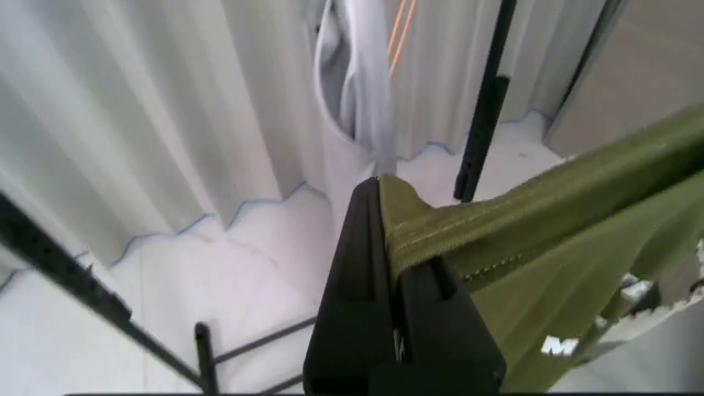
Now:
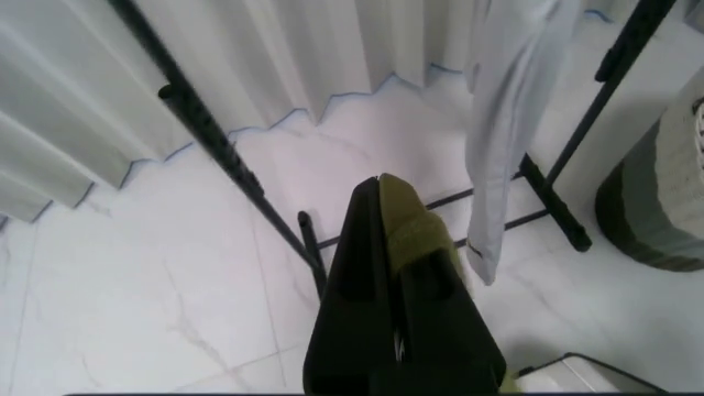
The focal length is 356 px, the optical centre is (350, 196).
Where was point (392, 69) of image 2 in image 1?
[303, 179]
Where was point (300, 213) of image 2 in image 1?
[198, 324]
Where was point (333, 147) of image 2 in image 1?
[241, 253]
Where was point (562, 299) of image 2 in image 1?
out of view
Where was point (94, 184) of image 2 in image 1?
out of view
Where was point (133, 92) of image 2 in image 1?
[20, 201]
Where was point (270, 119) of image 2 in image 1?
[178, 225]
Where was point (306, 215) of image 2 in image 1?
[204, 326]
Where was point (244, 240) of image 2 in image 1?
[132, 358]
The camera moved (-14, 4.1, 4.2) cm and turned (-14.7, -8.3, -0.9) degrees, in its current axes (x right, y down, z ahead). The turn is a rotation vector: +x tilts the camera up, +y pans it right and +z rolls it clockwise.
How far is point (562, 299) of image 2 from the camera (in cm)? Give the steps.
Same point in image 1: out of view, so can't triangulate
Depth by eye ≈ 91.1 cm
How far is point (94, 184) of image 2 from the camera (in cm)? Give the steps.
Same point in image 1: out of view, so can't triangulate
Depth by eye ≈ 133.8 cm
